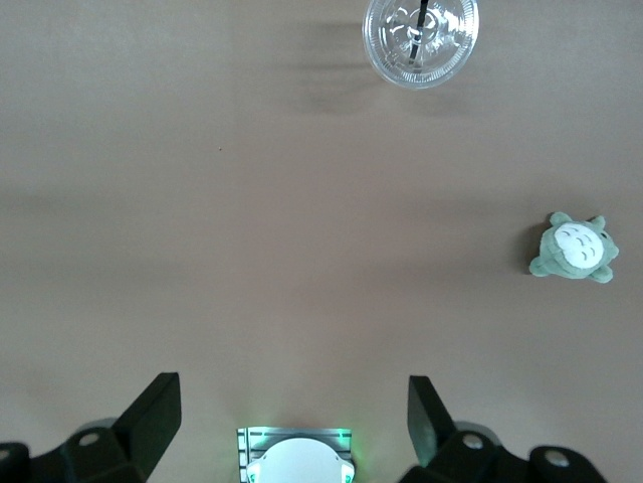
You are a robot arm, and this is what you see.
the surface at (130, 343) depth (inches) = 23.9
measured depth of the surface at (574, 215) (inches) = 21.4
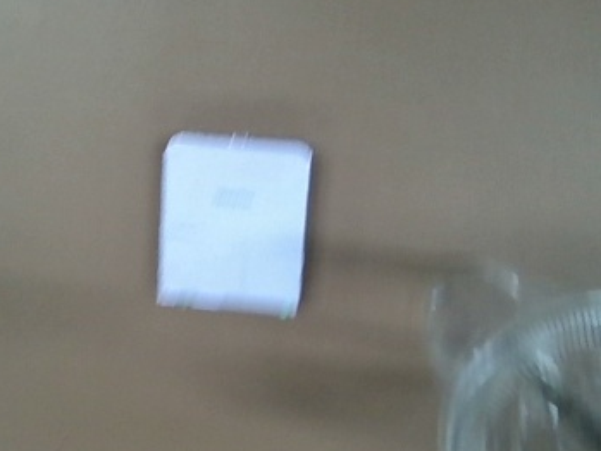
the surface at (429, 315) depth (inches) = 14.6
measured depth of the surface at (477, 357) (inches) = 9.2
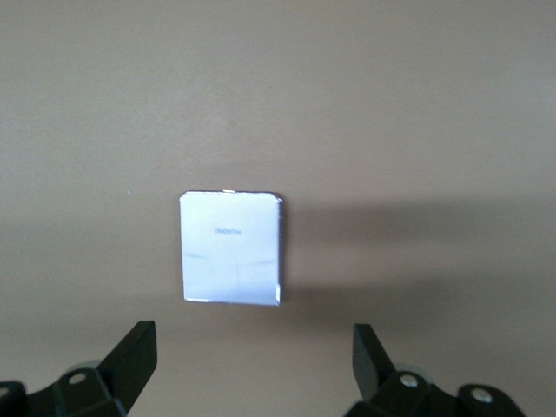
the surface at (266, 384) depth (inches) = 10.8
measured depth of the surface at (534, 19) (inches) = 8.9
